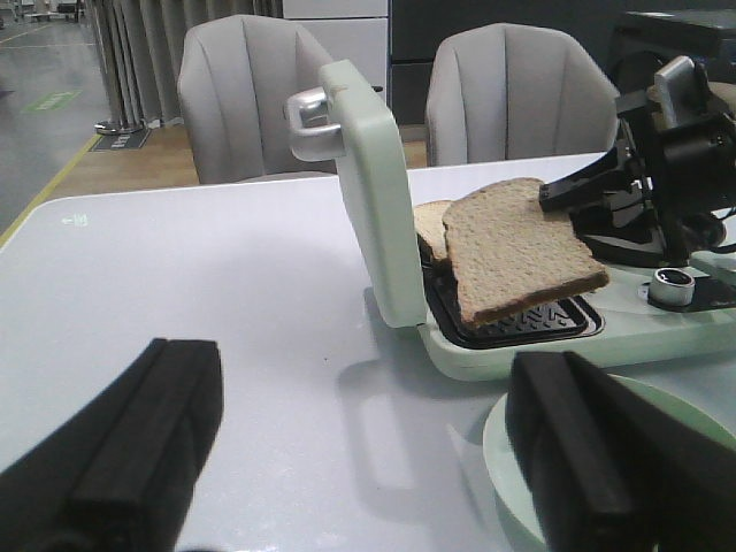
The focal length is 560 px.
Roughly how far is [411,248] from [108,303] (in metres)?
0.390

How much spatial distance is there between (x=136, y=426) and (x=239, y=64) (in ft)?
5.572

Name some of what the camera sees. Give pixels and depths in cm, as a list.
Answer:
- held slice (518, 248): 43.7 cm

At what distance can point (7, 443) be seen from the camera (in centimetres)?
43.7

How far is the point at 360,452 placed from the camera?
423 millimetres

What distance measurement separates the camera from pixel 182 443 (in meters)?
0.084

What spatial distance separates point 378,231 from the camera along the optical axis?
36.7cm

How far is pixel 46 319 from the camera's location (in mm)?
583

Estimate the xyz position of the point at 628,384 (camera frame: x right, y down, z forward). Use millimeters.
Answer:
(204, 106, 447)

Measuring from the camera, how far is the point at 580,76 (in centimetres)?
136.5

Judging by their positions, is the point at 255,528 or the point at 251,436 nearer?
the point at 255,528

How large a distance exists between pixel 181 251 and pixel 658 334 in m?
0.539

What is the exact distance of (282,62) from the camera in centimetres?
166.9

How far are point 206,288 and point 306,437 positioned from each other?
260mm

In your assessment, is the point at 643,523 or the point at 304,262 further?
the point at 304,262

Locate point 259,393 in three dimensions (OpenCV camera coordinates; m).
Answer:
(-0.093, 0.122, 0.481)

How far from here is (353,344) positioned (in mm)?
537
